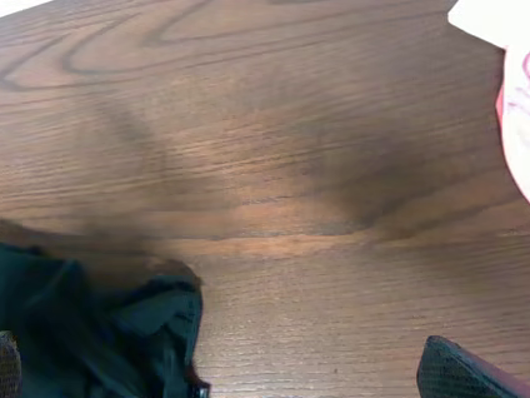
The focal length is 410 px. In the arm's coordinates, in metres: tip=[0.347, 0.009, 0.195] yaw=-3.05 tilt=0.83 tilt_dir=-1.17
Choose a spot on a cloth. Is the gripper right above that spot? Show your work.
Cloth: pixel (106, 346)
Going straight down, the gripper lands at: (313, 369)
Gap right in the image ≈ -0.141 m
Gap up in the image ≈ 0.014 m
Image right, in the arm's axes = (cos(yaw), sin(yaw)) = (cos(-3.05), sin(-3.05)) = (-0.996, -0.091)
Image up, in the arm's axes = (-sin(yaw), cos(yaw)) = (0.091, -0.996)
Move = gap right · image right + gap up · image up = -0.141 · (-0.996, -0.091) + 0.014 · (0.091, -0.996) = (0.142, -0.001) m
New position = tip + move = (0.347, 0.009) + (0.142, -0.001) = (0.489, 0.008) m
Distance to move = √(0.142² + (-0.001)²) = 0.142 m
Lined up (within 0.02 m)? 0.142 ≥ 0.02, so no
